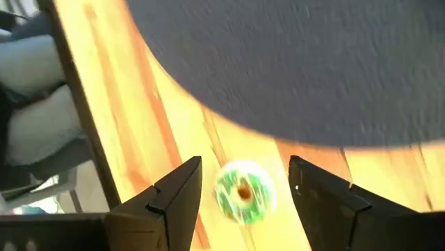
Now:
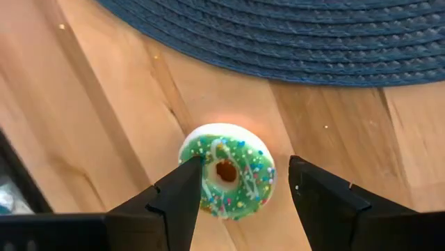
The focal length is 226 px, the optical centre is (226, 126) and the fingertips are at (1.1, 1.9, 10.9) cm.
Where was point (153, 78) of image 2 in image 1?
[205, 130]
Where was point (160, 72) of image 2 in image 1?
[210, 127]
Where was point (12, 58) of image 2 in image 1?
[120, 108]
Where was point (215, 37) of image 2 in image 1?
[244, 112]
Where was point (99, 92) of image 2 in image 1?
[170, 134]
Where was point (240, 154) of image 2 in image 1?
[254, 181]
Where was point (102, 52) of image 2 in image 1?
[177, 113]
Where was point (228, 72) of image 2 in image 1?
[251, 132]
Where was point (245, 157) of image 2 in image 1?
[258, 183]
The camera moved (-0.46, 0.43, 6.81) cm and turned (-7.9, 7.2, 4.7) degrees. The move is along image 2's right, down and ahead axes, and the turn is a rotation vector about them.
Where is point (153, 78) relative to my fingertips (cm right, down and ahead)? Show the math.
Match in image 1: (205, 130)
Lens distortion: small
Corrected for the turn = (205, 130) rotated by (7.9, -7.2, -4.7) degrees = (175, 101)
Shift in y = 101 - 78 = 23 px
Pixels from centre = 101 - 126 = -25 px
Depth = (focal length · move down - pixels from centre · move ahead) / shift = (226 · 0.43 - (-25) · 6.81) / 23 = (97.18 - (-170.25)) / 23 = 267.43 / 23 = 11.6 cm
Right of the camera = (x - centre x) · depth / focal length = (153 - 226) · 11.6 / 226 = -3.7 cm
Down from the camera = (y - centre y) · depth / focal length = (78 - 126) · 11.6 / 226 = -2.5 cm
From the fingertips = (right, down, depth) - fingertips = (-3.7, -2.5, 11.6) - (1.1, 1.9, 10.9) = (-4.8, -4.4, 0.7) cm
Is that point where the fingertips would close? no
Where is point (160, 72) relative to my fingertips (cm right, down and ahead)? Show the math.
Match in image 1: (210, 127)
Lens distortion: small
Corrected for the turn = (210, 127) rotated by (7.9, -7.2, -4.7) degrees = (180, 98)
Shift in y = 98 - 72 = 26 px
Pixels from centre = 98 - 126 = -28 px
Depth = (focal length · move down - pixels from centre · move ahead) / shift = (226 · 0.43 - (-28) · 6.81) / 26 = (97.18 - (-190.68)) / 26 = 287.86 / 26 = 11.1 cm
Right of the camera = (x - centre x) · depth / focal length = (160 - 226) · 11.1 / 226 = -3.2 cm
Down from the camera = (y - centre y) · depth / focal length = (72 - 126) · 11.1 / 226 = -2.7 cm
From the fingertips = (right, down, depth) - fingertips = (-3.2, -2.7, 11.1) - (1.1, 1.9, 10.9) = (-4.3, -4.6, 0.2) cm
Is that point where the fingertips would close? no
